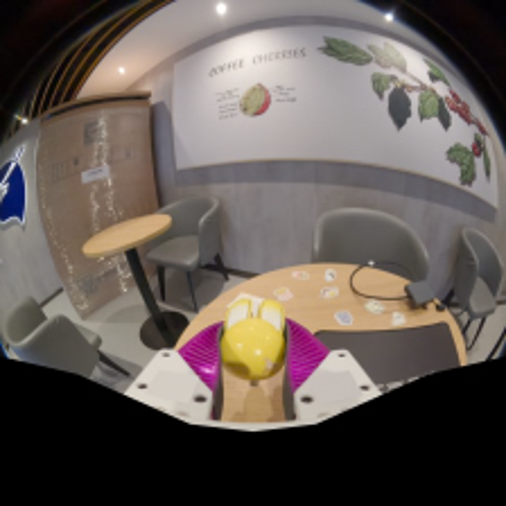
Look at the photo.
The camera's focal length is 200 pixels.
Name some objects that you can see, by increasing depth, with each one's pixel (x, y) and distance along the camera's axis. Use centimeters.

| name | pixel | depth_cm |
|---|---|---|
| round wooden table | [242, 403] | 19.5 |
| small sticker | [398, 319] | 27.9 |
| small sticker | [344, 317] | 31.5 |
| small sticker | [371, 306] | 32.8 |
| small sticker | [328, 292] | 38.6 |
| small sticker | [283, 294] | 39.3 |
| small sticker | [330, 274] | 44.4 |
| gray chair | [351, 236] | 100.5 |
| round wooden table | [159, 330] | 132.2 |
| gray chair | [190, 242] | 164.2 |

